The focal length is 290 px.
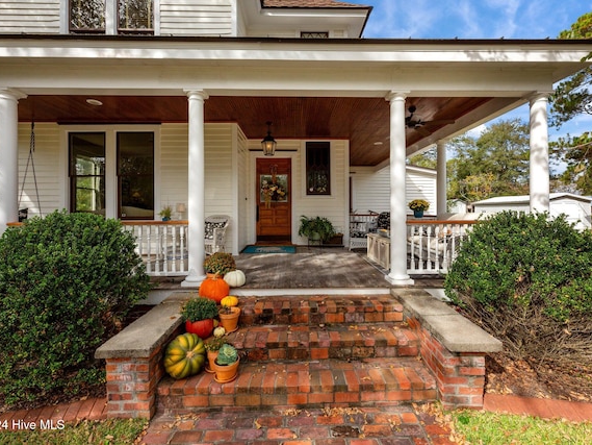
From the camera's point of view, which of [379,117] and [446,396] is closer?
[446,396]

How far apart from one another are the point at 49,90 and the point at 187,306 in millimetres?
3436

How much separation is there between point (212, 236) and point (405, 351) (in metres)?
3.77

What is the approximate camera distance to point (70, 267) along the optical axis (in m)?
2.49

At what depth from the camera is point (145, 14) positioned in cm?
531

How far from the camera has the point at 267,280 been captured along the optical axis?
3.80 m

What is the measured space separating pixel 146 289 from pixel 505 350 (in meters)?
3.64

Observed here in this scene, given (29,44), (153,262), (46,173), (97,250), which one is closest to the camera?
(97,250)

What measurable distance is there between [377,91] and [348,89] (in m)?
0.39

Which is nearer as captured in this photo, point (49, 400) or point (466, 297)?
point (49, 400)

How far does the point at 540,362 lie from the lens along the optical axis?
101 inches

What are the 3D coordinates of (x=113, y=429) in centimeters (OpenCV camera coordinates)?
(-128, 146, 206)

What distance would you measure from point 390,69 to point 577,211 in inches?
637

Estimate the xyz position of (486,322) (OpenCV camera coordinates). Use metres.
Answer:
(1.89, 0.99, 2.80)

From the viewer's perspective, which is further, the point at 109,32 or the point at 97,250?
the point at 109,32

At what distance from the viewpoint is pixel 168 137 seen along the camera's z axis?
597 cm

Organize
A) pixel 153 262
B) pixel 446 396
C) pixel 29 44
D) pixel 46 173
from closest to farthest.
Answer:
pixel 446 396 < pixel 29 44 < pixel 153 262 < pixel 46 173

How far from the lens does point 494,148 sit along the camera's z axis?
25.2 m

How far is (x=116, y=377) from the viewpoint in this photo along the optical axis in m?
2.20

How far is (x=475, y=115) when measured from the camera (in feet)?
16.0

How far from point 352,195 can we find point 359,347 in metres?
8.95

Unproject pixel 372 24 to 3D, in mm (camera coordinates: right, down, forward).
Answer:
(2133, -5458, 7884)

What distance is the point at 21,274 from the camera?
7.81 feet
